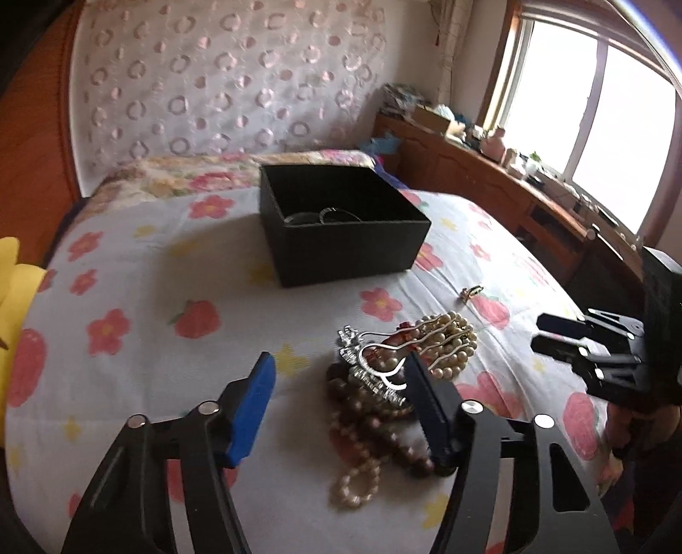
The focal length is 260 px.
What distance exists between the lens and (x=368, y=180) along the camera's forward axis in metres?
0.28

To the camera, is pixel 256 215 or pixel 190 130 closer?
pixel 256 215

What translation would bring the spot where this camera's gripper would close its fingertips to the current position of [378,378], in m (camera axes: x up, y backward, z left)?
(-0.015, -0.011, -0.021)

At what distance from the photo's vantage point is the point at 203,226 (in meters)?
0.24

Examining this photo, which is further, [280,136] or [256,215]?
[280,136]

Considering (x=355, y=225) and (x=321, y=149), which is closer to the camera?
(x=355, y=225)

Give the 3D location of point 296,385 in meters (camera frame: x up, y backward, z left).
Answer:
(-0.058, -0.150, 0.027)

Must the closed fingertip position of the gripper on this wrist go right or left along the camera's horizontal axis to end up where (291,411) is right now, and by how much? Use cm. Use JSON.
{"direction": "left", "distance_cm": 2.8}

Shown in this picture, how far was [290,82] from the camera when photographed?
145.0 centimetres

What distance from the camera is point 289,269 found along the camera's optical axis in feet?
0.62

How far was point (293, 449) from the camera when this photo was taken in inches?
4.80

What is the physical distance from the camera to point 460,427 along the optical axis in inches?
2.63

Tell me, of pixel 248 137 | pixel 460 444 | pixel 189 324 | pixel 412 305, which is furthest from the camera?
pixel 248 137

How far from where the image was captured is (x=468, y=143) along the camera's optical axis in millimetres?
1483

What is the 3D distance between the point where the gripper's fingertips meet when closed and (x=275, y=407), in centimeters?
5.0

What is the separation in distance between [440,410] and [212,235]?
0.806 feet

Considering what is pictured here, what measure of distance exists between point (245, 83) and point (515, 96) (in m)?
1.99

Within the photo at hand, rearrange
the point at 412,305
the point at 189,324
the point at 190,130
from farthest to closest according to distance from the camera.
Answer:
the point at 190,130 > the point at 412,305 > the point at 189,324

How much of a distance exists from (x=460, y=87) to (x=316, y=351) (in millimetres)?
2340

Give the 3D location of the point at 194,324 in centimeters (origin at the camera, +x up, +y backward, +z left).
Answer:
(-2.5, -16.3, 10.3)

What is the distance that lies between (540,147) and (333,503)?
211.2cm

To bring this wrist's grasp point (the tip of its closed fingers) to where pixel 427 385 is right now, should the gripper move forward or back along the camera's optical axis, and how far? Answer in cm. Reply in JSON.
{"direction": "back", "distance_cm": 4.2}

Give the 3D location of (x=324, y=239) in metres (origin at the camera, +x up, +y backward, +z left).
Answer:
(0.035, -0.182, 0.012)

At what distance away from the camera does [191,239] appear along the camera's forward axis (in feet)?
0.74

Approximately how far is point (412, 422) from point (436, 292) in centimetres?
13.1

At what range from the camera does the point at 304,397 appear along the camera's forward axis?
0.15 m

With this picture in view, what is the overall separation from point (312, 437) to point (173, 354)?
0.339 feet
